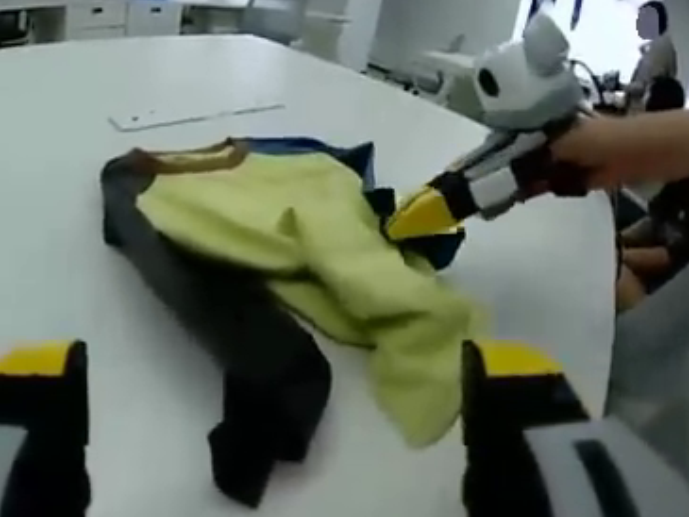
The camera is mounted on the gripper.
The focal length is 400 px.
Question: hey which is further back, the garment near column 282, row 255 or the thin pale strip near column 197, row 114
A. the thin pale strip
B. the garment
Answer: A

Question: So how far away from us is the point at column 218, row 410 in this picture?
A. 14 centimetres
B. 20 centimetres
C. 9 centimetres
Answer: B

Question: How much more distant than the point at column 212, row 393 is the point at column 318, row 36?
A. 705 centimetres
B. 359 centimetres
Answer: B

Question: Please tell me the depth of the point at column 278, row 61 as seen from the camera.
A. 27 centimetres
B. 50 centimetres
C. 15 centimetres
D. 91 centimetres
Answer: D

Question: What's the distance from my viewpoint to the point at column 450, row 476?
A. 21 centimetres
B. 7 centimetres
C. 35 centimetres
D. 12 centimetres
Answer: A

